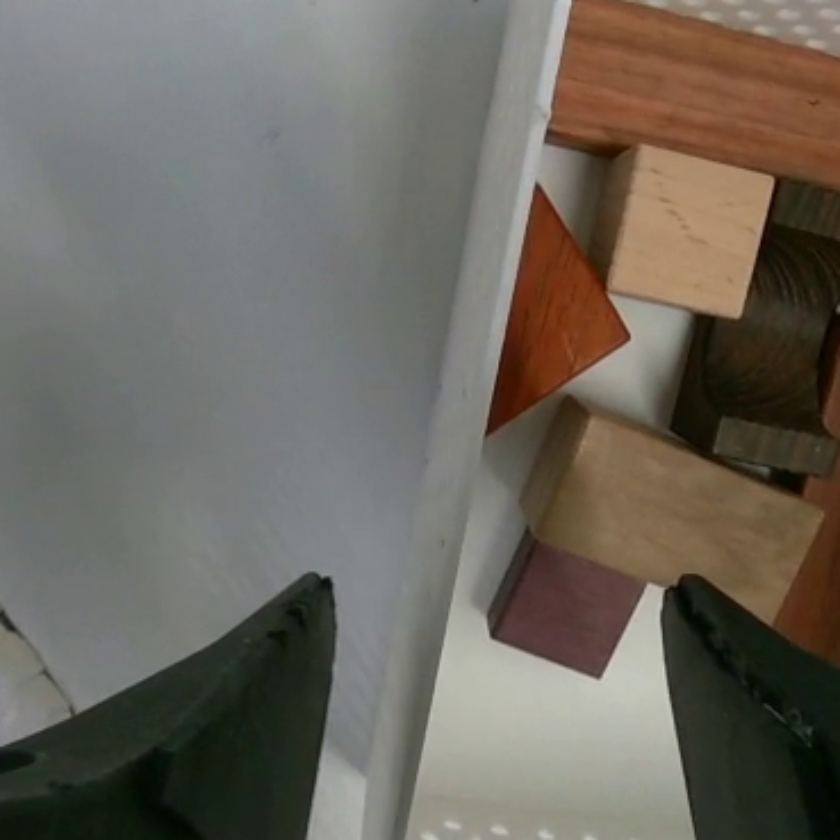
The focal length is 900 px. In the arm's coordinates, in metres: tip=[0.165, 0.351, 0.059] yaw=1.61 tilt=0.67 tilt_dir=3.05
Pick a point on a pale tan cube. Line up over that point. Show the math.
Pale tan cube: pixel (681, 228)
Spot straight below the gripper: (468, 495)
Offset right in the picture ≈ 0.041 m
Offset up in the picture ≈ 0.061 m
Picture right, in the arm's axes = (cos(yaw), sin(yaw)) = (cos(1.61), sin(1.61)) = (-0.039, 0.999)
Picture up, in the arm's axes = (-sin(yaw), cos(yaw)) = (-0.999, -0.039)
Move = offset right * picture right + offset up * picture up = 0.041 * (-0.039, 0.999) + 0.061 * (-0.999, -0.039) = (-0.063, 0.039) m
Goal = tip + move = (0.165, 0.351) + (-0.063, 0.039) = (0.102, 0.390) m
Length of the move = sqrt((-0.063)^2 + 0.039^2) = 0.074 m
Lined up before the move (within 0.02 m)? 0.074 >= 0.02, so no
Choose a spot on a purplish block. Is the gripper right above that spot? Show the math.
Purplish block: pixel (567, 593)
Spot straight below the gripper: (468, 495)
Offset right in the picture ≈ 0.021 m
Offset up in the picture ≈ -0.019 m
Picture right, in the arm's axes = (cos(yaw), sin(yaw)) = (cos(1.61), sin(1.61)) = (-0.039, 0.999)
Picture up, in the arm's axes = (-sin(yaw), cos(yaw)) = (-0.999, -0.039)
Move = offset right * picture right + offset up * picture up = 0.021 * (-0.039, 0.999) + (-0.019) * (-0.999, -0.039) = (0.018, 0.022) m
Goal = tip + move = (0.165, 0.351) + (0.018, 0.022) = (0.183, 0.373) m
Length of the move = sqrt(0.018^2 + 0.022^2) = 0.028 m
Lined up (within 0.02 m)? 0.028 >= 0.02, so no
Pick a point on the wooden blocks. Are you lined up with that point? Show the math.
Wooden blocks: pixel (715, 358)
Spot straight below the gripper: (468, 495)
Offset right in the picture ≈ 0.055 m
Offset up in the picture ≈ 0.035 m
Picture right, in the arm's axes = (cos(yaw), sin(yaw)) = (cos(1.61), sin(1.61)) = (-0.039, 0.999)
Picture up, in the arm's axes = (-sin(yaw), cos(yaw)) = (-0.999, -0.039)
Move = offset right * picture right + offset up * picture up = 0.055 * (-0.039, 0.999) + 0.035 * (-0.999, -0.039) = (-0.037, 0.054) m
Goal = tip + move = (0.165, 0.351) + (-0.037, 0.054) = (0.128, 0.405) m
Length of the move = sqrt((-0.037)^2 + 0.054^2) = 0.065 m
Lined up (within 0.02 m)? 0.065 >= 0.02, so no
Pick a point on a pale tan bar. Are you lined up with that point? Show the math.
Pale tan bar: pixel (659, 506)
Spot straight below the gripper: (468, 495)
Offset right in the picture ≈ 0.038 m
Offset up in the picture ≈ 0.005 m
Picture right, in the arm's axes = (cos(yaw), sin(yaw)) = (cos(1.61), sin(1.61)) = (-0.039, 0.999)
Picture up, in the arm's axes = (-sin(yaw), cos(yaw)) = (-0.999, -0.039)
Move = offset right * picture right + offset up * picture up = 0.038 * (-0.039, 0.999) + 0.005 * (-0.999, -0.039) = (-0.006, 0.038) m
Goal = tip + move = (0.165, 0.351) + (-0.006, 0.038) = (0.159, 0.389) m
Length of the move = sqrt((-0.006)^2 + 0.038^2) = 0.038 m
Lined up (within 0.02 m)? 0.038 >= 0.02, so no
